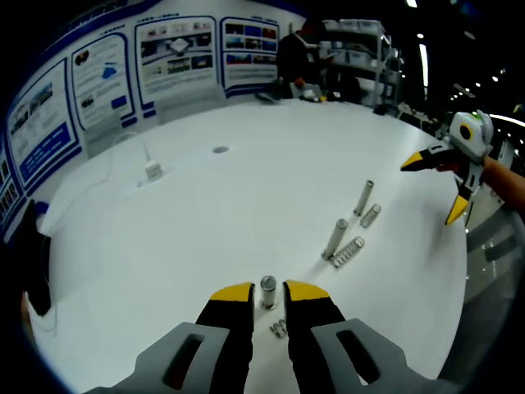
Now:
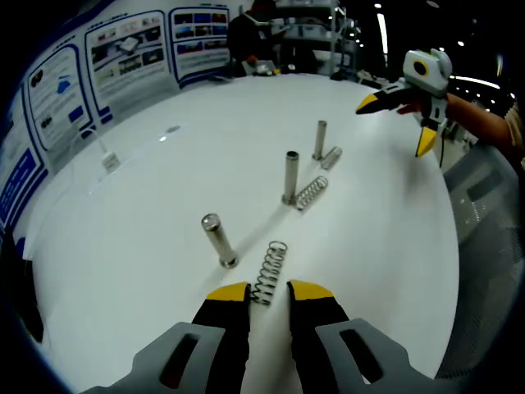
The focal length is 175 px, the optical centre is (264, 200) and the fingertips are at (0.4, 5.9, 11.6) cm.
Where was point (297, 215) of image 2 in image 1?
[332, 271]
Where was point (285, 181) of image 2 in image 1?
[329, 242]
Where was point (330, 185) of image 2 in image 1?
[365, 245]
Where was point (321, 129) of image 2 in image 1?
[368, 189]
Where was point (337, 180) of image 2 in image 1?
[373, 240]
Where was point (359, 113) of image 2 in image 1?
[403, 170]
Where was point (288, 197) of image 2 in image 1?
[328, 253]
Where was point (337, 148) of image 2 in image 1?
[377, 206]
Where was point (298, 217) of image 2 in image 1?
[333, 273]
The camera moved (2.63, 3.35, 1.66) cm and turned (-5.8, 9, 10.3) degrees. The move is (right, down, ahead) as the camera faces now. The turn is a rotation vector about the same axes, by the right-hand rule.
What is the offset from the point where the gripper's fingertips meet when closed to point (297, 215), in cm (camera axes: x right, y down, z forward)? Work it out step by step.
In image 1: (332, 271)
Lens distortion: too large to triangulate
Estimated depth ≈ 17.3 cm
Right of the camera = (x - centre x) * depth / focal length = (297 - 264) * 17.3 / 175 = 3.3 cm
Down from the camera = (y - centre y) * depth / focal length = (215 - 200) * 17.3 / 175 = 1.5 cm
Offset = (right, down, depth) - fingertips = (3.3, 1.5, 17.3) - (0.4, 5.9, 11.6) = (2.9, -4.4, 5.7) cm
Is that point where the fingertips would close? no
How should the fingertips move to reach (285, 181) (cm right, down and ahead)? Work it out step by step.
In image 1: (329, 242)
Lens distortion: small
Corrected for the turn = (329, 242) rotated by (5.8, -9, -10.3) degrees = (303, 213)
Shift in y = 213 - 181 = 32 px
Pixels from centre = 213 - 200 = 13 px
Depth = (focal length * move down - pixels from centre * move ahead) / shift = (175 * 3.35 - 13 * 1.66) / 32 = (586.25 - 21.58) / 32 = 564.67 / 32 = 17.6 cm
Right of the camera = (x - centre x) * depth / focal length = (285 - 264) * 17.6 / 175 = 2.1 cm
Down from the camera = (y - centre y) * depth / focal length = (181 - 200) * 17.6 / 175 = -1.9 cm
Offset = (right, down, depth) - fingertips = (2.1, -1.9, 17.6) - (0.4, 5.9, 11.6) = (1.7, -7.8, 6.0) cm
Is that point where the fingertips would close? no
